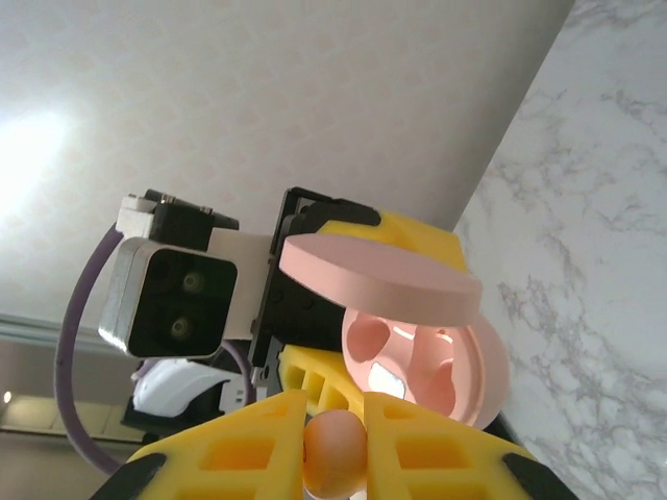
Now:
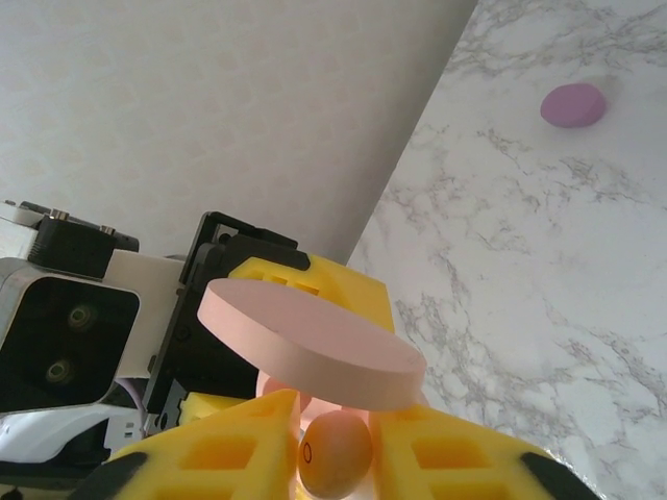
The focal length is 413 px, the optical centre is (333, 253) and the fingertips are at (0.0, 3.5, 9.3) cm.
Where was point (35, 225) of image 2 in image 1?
[152, 211]
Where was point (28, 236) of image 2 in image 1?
[147, 220]
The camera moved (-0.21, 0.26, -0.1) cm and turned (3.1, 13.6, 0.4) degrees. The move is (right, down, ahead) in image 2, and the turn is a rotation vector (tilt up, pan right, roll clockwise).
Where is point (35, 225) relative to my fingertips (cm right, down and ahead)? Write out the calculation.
Same point in image 1: (152, 211)
Lens distortion: small, but there's too little parallax to triangulate reliably
Depth ~ 13.8 cm
Right of the camera = (x - centre x) * depth / focal length = (35 - 333) * 13.8 / 413 = -10.0 cm
Down from the camera = (y - centre y) * depth / focal length = (225 - 253) * 13.8 / 413 = -0.9 cm
Offset = (right, down, depth) - fingertips = (-10.0, -0.9, 13.8) - (0.0, 3.5, 9.3) = (-10.0, -4.4, 4.5) cm
Between the fingers? no
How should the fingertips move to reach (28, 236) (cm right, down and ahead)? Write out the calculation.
Same point in image 1: (147, 220)
Lens distortion: small, but there's too little parallax to triangulate reliably
Depth ~ 13.3 cm
Right of the camera ~ -10.0 cm
Down from the camera ~ -0.5 cm
Offset = (right, down, depth) - fingertips = (-10.0, -0.5, 13.3) - (0.0, 3.5, 9.3) = (-10.0, -4.0, 4.0) cm
Between the fingers? no
